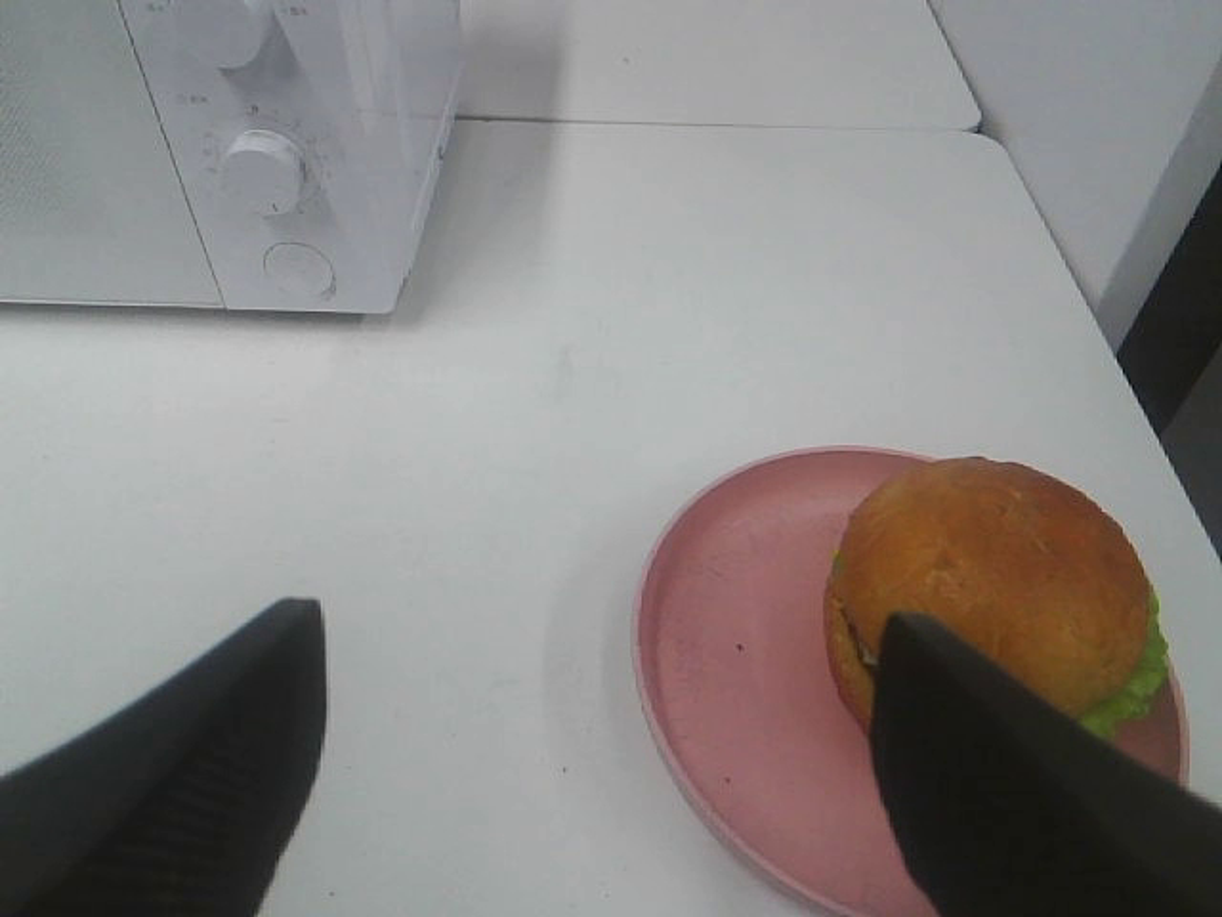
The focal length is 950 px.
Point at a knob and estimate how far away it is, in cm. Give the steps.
Pixel: (222, 33)
Edges: (180, 34), (266, 34)
Size in the image = 266 - 180 = 86 px
Real size ≈ 3.5 cm
Depth = focal length * real size / size in the image = 950 * 3.5 / 86 = 38.7 cm
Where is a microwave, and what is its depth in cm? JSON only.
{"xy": [210, 153], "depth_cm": 45.6}
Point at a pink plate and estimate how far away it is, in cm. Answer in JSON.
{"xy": [760, 744], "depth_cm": 36.2}
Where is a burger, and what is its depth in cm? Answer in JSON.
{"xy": [986, 545], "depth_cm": 31.0}
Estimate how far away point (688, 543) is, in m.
0.41
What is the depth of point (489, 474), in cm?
46.0
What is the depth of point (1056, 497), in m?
0.32
